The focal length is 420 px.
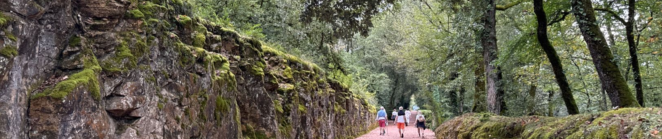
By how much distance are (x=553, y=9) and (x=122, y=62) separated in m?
10.7

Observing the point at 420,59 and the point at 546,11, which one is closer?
the point at 546,11

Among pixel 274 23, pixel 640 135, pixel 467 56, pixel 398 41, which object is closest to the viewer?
pixel 640 135

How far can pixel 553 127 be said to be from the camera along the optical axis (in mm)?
5691

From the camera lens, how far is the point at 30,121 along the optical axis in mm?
3622

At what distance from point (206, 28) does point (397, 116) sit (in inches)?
487

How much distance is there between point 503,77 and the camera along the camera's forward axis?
14.2m

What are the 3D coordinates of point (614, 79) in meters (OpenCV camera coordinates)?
(4.56, 0.16, 6.71)

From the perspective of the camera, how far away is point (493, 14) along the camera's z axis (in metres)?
11.5

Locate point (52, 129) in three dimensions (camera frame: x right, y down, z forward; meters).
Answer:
(-2.41, 0.52, 3.66)

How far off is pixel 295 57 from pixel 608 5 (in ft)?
25.6

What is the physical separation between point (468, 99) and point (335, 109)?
30.2 ft

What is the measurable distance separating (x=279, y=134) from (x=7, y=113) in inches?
229

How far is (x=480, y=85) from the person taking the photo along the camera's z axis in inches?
696

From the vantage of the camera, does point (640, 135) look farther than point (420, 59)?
No

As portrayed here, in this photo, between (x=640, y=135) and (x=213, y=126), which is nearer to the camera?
(x=640, y=135)

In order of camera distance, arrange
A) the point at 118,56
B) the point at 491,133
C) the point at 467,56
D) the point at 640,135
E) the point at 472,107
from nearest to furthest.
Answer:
the point at 640,135, the point at 118,56, the point at 491,133, the point at 467,56, the point at 472,107

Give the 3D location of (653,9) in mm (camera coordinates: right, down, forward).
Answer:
(7445, -1395, 9618)

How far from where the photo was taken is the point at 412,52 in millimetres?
25938

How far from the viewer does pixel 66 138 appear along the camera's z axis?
12.4 feet

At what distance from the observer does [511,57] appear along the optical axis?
10838 mm

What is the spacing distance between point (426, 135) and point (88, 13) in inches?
681

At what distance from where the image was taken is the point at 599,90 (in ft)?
55.0
